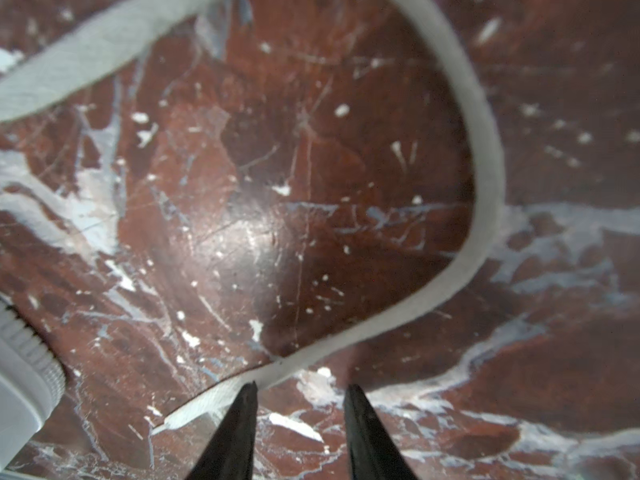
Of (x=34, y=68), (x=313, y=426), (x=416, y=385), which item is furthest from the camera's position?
(x=313, y=426)

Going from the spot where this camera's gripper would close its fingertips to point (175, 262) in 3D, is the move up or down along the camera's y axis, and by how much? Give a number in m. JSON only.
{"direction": "up", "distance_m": 0.045}

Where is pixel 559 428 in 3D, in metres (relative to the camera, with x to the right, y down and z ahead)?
(0.080, 0.059, 0.098)

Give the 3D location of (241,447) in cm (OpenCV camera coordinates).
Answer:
(-2.1, 5.1, 6.9)

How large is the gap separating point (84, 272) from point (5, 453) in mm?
87

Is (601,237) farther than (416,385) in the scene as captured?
No

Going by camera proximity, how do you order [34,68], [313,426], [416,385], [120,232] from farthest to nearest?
[313,426], [416,385], [120,232], [34,68]

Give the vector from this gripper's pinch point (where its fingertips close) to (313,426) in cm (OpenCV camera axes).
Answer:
(0.6, 2.5, 2.4)

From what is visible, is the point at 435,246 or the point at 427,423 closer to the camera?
the point at 435,246

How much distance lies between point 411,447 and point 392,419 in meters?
0.021

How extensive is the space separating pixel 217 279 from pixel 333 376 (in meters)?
0.054

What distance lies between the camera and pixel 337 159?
0.060 m

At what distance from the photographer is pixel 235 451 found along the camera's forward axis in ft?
0.211

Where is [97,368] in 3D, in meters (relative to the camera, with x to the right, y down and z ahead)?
(-0.104, 0.056, 0.117)

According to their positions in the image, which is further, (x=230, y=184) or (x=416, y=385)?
(x=416, y=385)

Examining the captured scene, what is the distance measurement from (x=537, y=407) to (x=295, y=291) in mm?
88

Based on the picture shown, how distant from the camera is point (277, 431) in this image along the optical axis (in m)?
0.125

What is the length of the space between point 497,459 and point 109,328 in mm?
162

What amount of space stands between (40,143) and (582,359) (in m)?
0.156

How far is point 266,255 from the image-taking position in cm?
7.5

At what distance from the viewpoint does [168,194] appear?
0.068 m

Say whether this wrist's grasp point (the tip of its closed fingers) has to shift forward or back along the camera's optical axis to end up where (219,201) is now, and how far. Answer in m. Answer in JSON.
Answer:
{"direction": "back", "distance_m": 0.026}

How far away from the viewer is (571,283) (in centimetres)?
7.0

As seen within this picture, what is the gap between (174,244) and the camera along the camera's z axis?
76 mm

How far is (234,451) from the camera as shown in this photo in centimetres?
6.4

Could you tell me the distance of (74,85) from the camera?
0.185 feet

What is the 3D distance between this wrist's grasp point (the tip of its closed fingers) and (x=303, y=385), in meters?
0.011
